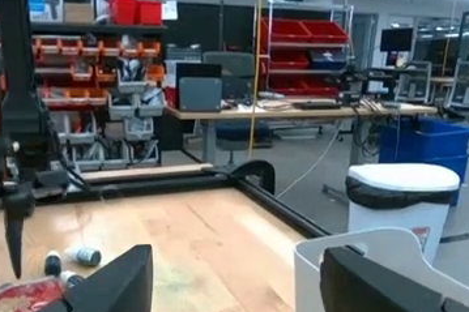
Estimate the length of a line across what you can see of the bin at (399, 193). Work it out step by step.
Physical size ≈ 42.2 cm
Edge pixels: (347, 183), (445, 217)
Size in the image = √((445 − 347)² + (217 − 183)²) = 104 px
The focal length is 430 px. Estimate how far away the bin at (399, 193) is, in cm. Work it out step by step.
Depth = focal length × physical size ÷ size in the image = 430 × 42.2 ÷ 104 = 174.5 cm
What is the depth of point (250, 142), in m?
2.657
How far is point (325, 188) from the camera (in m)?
3.164
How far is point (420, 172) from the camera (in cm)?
175.4
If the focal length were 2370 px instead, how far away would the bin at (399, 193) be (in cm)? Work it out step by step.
Depth = focal length × physical size ÷ size in the image = 2370 × 42.2 ÷ 104 = 961.7 cm
